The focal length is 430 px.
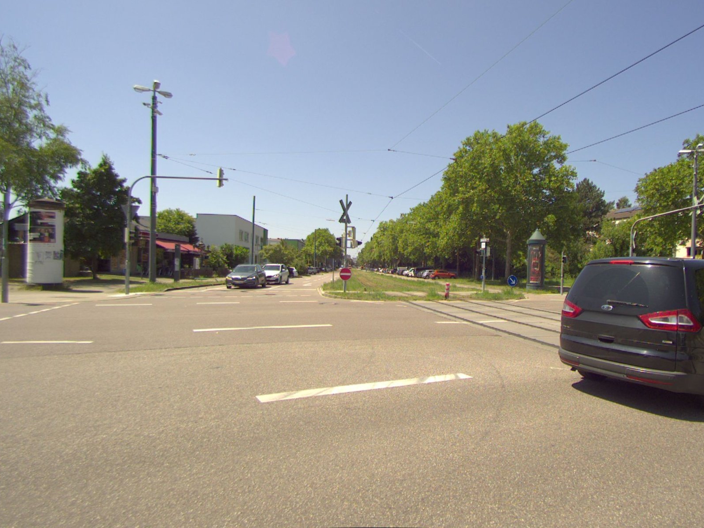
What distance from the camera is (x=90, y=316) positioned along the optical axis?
35.9ft

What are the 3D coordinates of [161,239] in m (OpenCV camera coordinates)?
(-17.87, -2.22, 42.01)

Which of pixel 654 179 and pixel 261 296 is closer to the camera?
pixel 261 296

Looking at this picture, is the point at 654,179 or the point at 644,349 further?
the point at 654,179

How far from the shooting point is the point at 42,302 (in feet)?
45.5

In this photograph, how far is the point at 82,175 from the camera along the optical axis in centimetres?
3144

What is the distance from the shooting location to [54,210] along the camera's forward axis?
22308mm

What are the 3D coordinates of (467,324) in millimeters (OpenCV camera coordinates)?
(2983, 1508, 11033)

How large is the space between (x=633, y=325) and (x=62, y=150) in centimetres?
3418

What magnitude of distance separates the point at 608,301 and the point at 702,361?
1.13 metres

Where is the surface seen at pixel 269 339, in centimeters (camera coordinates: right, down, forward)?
(-151, 135, 815)

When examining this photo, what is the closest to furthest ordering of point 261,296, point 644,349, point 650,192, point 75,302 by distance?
point 644,349
point 75,302
point 261,296
point 650,192

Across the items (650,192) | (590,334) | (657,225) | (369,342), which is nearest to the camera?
(590,334)

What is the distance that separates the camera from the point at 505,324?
37.2 feet

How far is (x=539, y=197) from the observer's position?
4024cm

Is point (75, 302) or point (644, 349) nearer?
point (644, 349)

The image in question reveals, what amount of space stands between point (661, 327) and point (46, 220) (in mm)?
25459

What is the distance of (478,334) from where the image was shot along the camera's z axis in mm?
9502

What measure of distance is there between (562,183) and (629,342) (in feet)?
131

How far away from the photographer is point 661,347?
13.6ft

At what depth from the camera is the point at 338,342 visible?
796 cm

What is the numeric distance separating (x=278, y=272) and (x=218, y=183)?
1216 cm

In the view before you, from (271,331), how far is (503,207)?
3570cm
